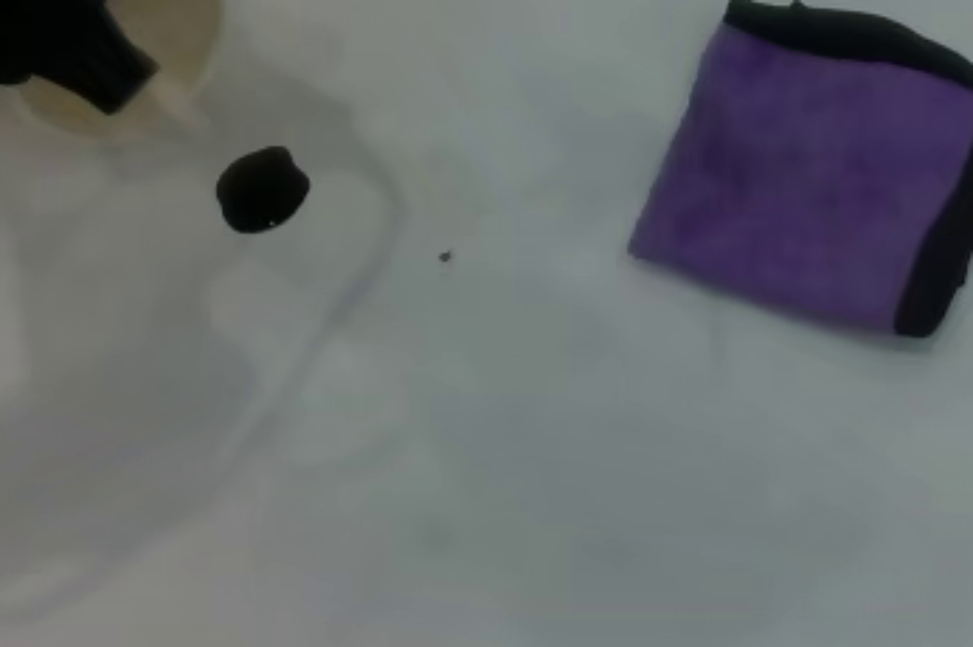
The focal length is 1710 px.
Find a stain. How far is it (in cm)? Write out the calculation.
Location: (260, 192)
Edge pixels: (224, 210), (299, 172)
Size in pixels = sqrt((299 - 224)**2 + (210 - 172)**2) = 84 px
Real size ~ 2.9 cm
Distance from the camera = focal length * real size / size in pixels = 1710 * 2.9 / 84 = 59.0 cm
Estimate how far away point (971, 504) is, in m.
0.529
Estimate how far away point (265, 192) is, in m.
0.609
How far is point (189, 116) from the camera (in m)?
0.631
